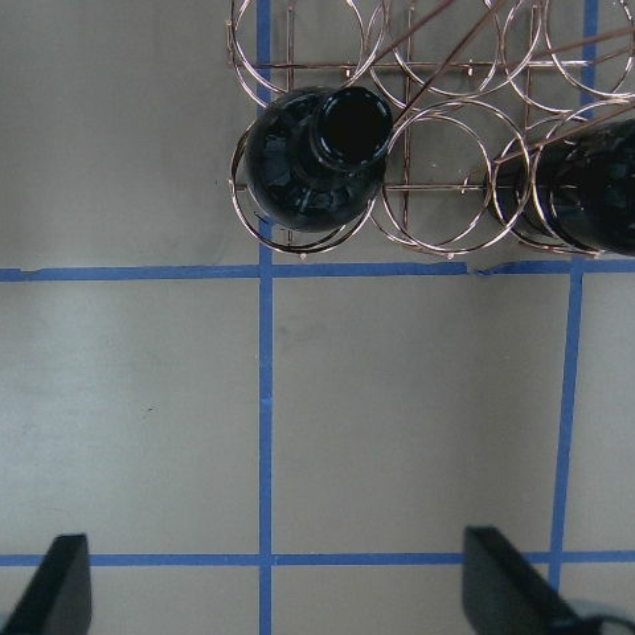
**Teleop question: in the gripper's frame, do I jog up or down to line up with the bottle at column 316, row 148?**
up

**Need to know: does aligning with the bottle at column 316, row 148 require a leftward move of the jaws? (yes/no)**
no

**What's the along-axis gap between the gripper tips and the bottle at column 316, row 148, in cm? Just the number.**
6.6

